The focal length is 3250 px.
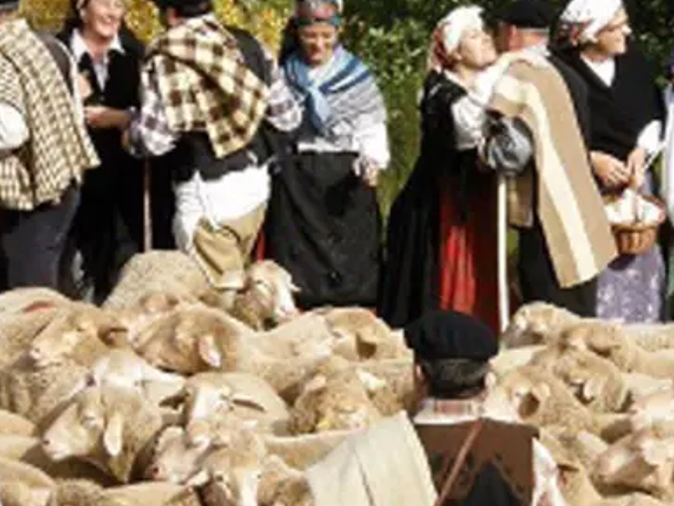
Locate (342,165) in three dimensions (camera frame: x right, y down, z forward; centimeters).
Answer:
(2, -41, 1510)

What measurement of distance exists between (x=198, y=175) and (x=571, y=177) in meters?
1.73

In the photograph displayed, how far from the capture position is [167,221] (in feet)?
49.6

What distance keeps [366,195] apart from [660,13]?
6.21 m

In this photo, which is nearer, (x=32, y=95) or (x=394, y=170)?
(x=32, y=95)

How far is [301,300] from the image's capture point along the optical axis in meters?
15.2

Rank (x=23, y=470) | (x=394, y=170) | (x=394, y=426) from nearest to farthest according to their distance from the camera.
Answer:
1. (x=394, y=426)
2. (x=23, y=470)
3. (x=394, y=170)

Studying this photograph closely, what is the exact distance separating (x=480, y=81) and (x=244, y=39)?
120 cm

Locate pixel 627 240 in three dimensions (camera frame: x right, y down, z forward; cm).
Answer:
(130, -5, 1455)

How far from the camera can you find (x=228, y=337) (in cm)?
1311

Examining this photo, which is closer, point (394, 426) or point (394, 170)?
point (394, 426)

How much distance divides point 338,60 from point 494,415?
6.02 meters

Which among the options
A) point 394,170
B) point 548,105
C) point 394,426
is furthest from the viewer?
point 394,170

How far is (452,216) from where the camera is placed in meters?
14.6

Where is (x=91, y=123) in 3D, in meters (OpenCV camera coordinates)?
(-1.11, -0.59, 14.83)

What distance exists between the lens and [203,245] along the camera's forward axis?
14669 millimetres

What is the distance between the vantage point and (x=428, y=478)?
804cm

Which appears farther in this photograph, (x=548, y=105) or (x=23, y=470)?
(x=548, y=105)

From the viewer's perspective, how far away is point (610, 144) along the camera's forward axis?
47.9 feet

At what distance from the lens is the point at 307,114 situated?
15047 mm

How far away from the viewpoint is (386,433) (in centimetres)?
809

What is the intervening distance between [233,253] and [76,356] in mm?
2087

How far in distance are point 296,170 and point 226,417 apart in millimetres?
3826
